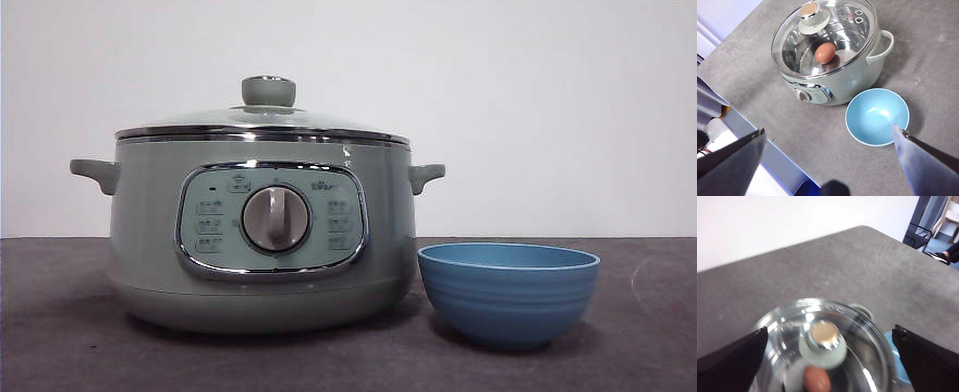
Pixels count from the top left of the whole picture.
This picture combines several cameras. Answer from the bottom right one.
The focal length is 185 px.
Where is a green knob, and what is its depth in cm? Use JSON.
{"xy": [822, 342], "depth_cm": 25.2}
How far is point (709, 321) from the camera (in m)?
0.478
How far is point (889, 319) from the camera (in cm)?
55.8
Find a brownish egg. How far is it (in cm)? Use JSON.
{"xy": [817, 380], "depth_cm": 32.0}
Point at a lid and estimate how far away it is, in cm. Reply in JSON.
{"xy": [860, 359], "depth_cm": 37.8}
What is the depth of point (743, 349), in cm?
9.9
